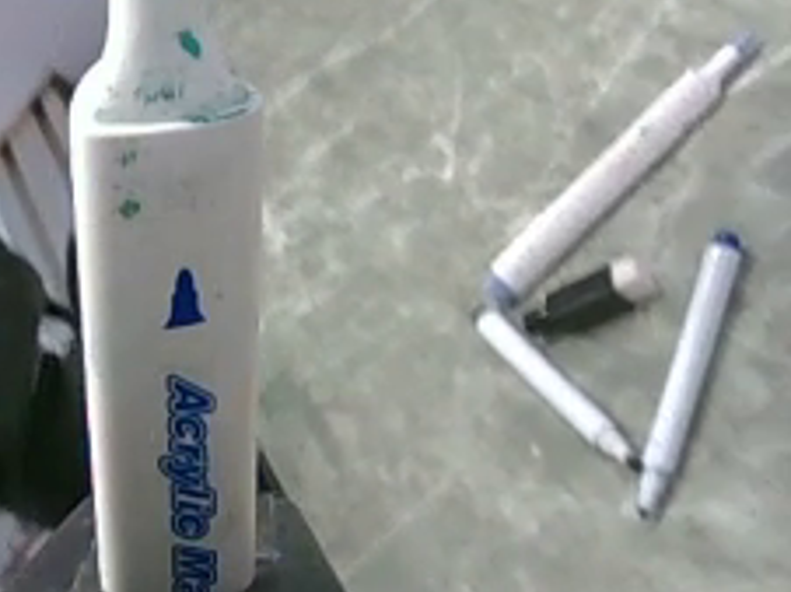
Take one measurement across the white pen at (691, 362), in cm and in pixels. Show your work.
True span ≈ 8.4 cm
Edges: (645, 515), (731, 233)
Span in the image = sqrt((731 - 645)^2 + (515 - 233)^2) = 295 px
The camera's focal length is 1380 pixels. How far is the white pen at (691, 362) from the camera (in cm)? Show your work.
Depth = focal length * true span / span in the image = 1380 * 8.4 / 295 = 39.3 cm
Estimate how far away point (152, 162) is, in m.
0.096
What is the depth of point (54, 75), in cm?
75.0
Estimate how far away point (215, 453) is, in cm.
10.9
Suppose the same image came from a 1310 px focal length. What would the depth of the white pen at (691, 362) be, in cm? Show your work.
Depth = focal length * true span / span in the image = 1310 * 8.4 / 295 = 37.3 cm
